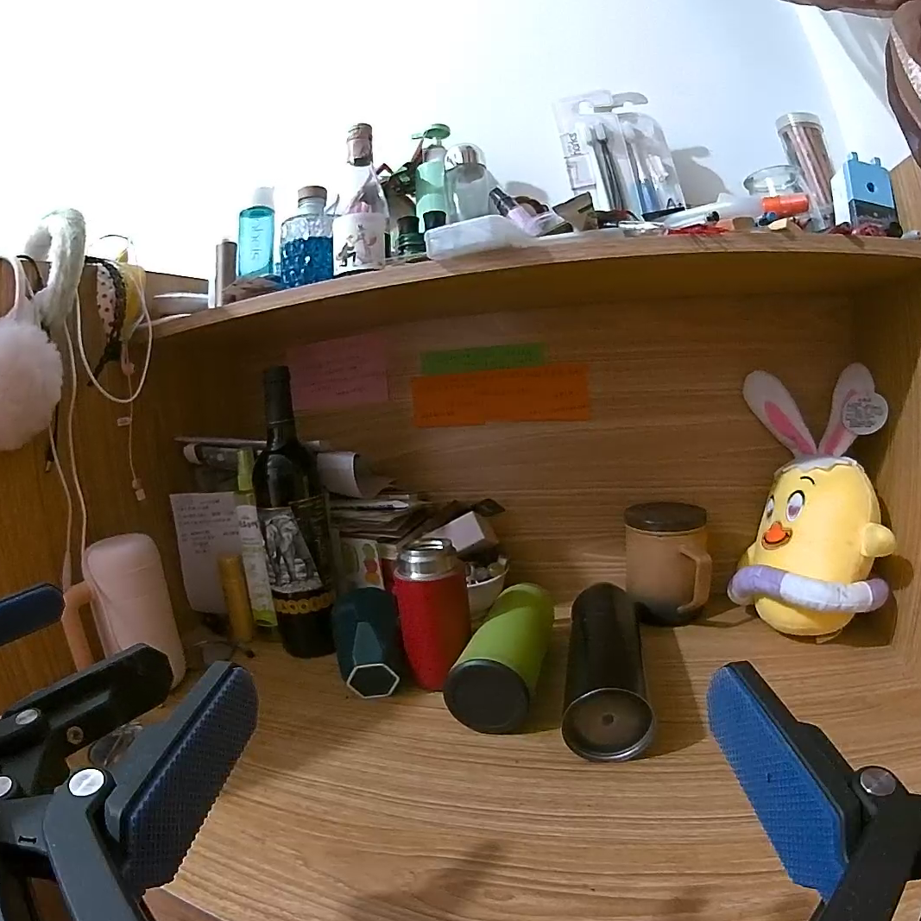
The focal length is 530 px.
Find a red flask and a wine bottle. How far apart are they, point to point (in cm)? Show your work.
Red flask: at (431, 577), depth: about 43.1 cm
Wine bottle: at (292, 515), depth: about 48.9 cm
Gap in the image plane: about 14.9 cm
Depth gap = 48.9 - 43.1 = 5.8 cm
Distance = sqrt(gap in the image plane^2 + depth gap^2) = sqrt(14.9^2 + 5.8^2) = 16.0 cm
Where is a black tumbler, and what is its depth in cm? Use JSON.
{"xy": [608, 718], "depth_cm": 33.7}
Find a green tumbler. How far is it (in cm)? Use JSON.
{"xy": [488, 690], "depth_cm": 37.6}
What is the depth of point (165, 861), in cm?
6.2
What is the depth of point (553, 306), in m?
0.56
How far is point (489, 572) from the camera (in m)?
0.58
